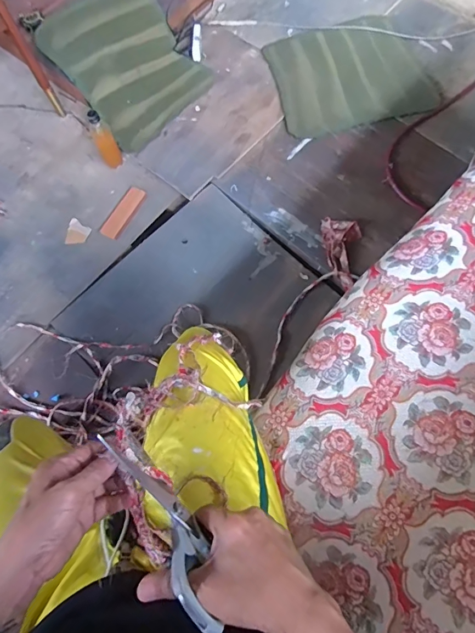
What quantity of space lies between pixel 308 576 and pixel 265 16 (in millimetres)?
1703

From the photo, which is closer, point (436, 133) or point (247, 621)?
point (247, 621)

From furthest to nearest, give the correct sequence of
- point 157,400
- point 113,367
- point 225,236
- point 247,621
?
point 225,236 → point 113,367 → point 157,400 → point 247,621

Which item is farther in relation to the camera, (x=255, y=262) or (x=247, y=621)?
(x=255, y=262)

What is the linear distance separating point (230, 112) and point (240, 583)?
4.292ft

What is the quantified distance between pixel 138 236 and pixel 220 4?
955 mm

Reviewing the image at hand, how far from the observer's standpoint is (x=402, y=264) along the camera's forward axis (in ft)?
2.150

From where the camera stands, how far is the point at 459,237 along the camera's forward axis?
647 millimetres

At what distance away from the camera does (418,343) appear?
58.0 centimetres

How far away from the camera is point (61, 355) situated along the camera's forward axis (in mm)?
1094

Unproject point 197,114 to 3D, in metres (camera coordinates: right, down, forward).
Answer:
(-0.129, -0.654, 1.315)

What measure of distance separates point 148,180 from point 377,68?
2.769 feet

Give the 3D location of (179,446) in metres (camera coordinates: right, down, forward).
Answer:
(-0.071, 0.160, 0.500)

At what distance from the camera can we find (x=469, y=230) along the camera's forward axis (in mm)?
650

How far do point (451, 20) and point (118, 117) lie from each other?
3.953ft

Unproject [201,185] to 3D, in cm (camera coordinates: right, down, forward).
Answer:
(-10.9, -39.2, 122.0)

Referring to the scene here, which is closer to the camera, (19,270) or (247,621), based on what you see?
(247,621)

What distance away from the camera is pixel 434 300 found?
60.4 cm

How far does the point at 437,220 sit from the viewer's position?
680 mm

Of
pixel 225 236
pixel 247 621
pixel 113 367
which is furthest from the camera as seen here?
pixel 225 236

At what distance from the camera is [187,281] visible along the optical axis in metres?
1.133

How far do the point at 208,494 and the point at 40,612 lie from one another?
218mm

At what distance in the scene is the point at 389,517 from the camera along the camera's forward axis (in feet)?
1.654
